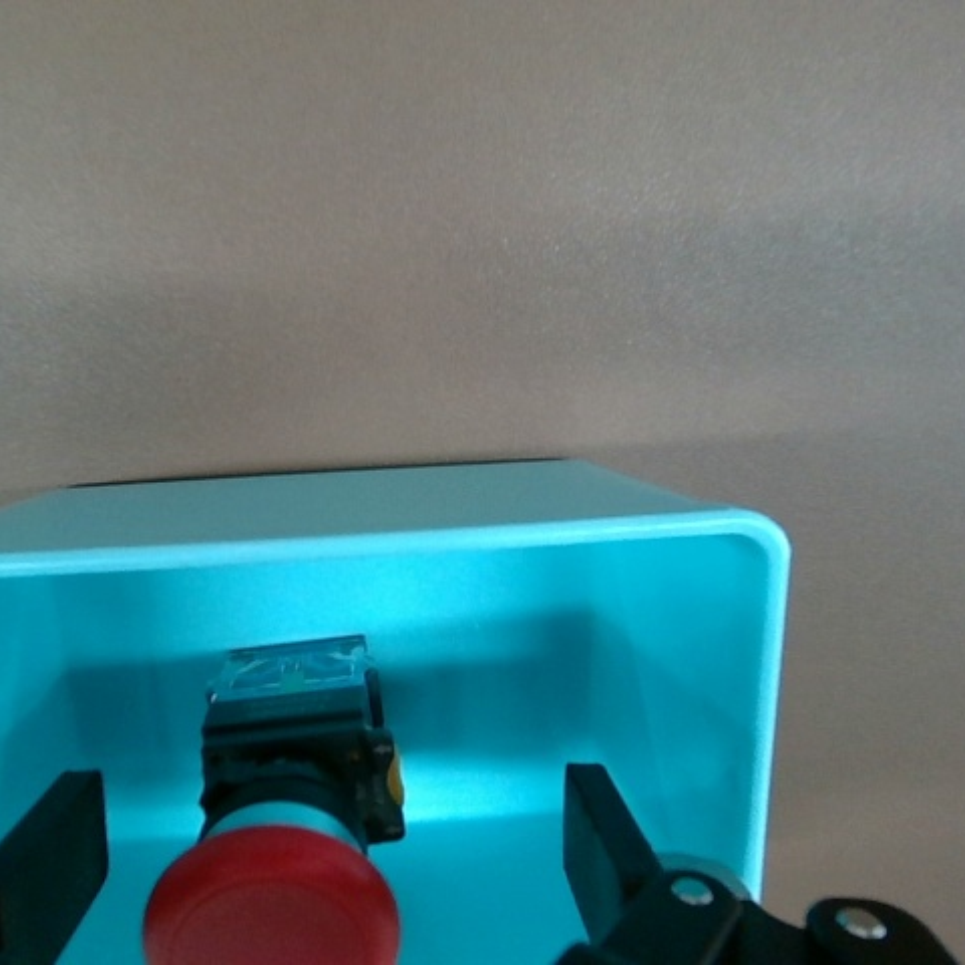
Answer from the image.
Find the gripper displacement, left-right and up-down in the camera view, that aligns it with the blue bin at x=704, y=604.

63 mm right; 46 mm up

Find the red button. Give the pixel, then the depth in mm.

x=274, y=915, 108 mm

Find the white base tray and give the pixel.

not found

